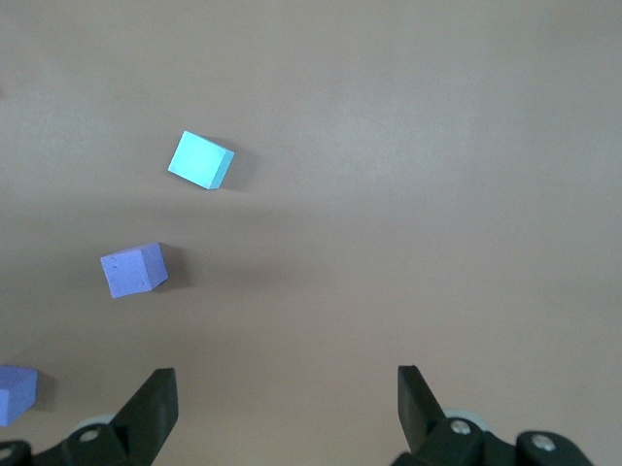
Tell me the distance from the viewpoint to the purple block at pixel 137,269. 52.0cm
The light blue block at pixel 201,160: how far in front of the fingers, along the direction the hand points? 36.1cm
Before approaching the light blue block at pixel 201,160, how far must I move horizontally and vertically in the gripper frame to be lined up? 13.7cm left and 11.9cm up
